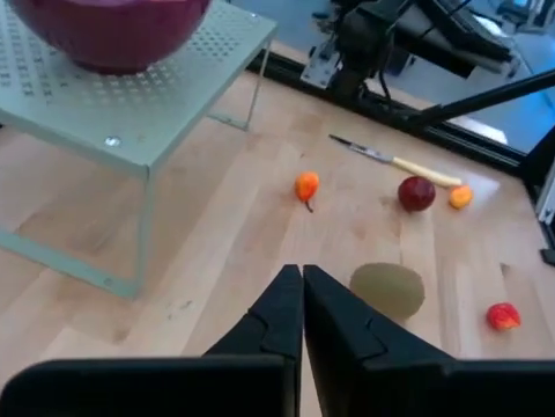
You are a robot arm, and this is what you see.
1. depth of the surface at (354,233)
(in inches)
18.3 inches.
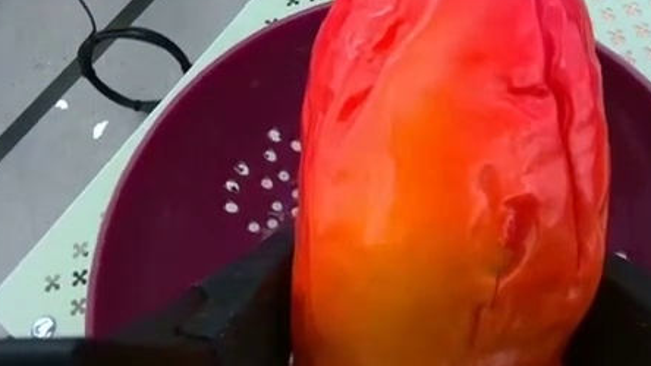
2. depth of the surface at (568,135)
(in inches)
2.7 inches.
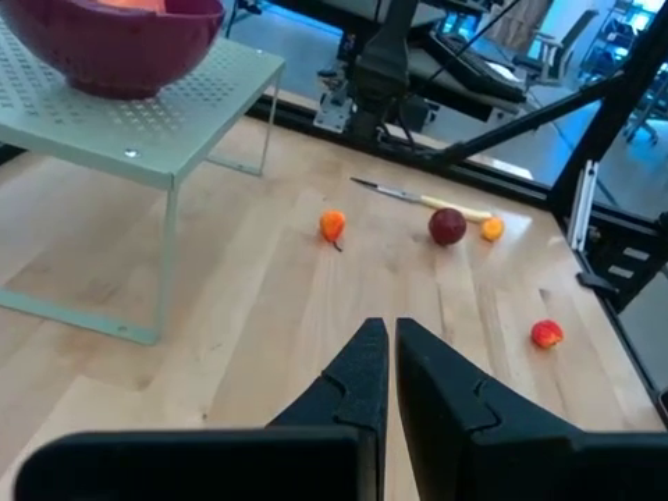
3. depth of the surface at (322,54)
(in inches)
146.2 inches.
